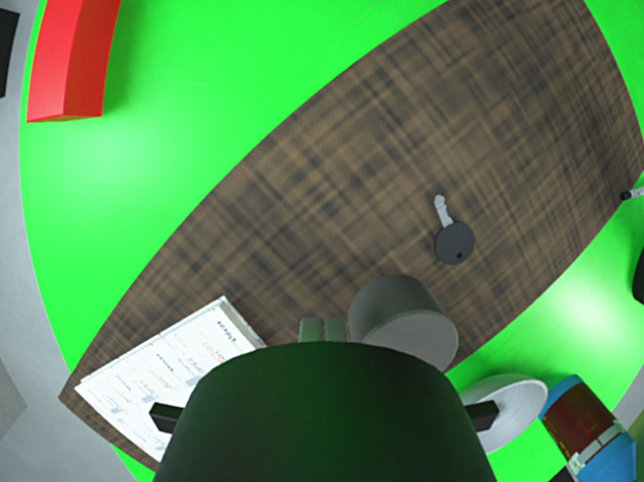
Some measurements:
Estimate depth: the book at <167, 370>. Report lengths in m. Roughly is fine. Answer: 0.17 meters
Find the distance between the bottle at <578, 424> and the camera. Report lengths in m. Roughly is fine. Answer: 0.16 meters
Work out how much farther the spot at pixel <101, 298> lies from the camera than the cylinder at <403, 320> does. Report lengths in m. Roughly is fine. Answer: 0.04 meters
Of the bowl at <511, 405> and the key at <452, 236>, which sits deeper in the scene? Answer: The bowl
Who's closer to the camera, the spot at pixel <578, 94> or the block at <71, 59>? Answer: The block at <71, 59>
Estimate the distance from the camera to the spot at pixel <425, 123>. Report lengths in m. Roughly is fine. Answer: 0.14 meters
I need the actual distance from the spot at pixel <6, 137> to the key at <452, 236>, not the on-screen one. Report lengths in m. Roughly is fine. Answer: 1.58 meters
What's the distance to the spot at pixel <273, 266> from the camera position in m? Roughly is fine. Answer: 0.16 meters
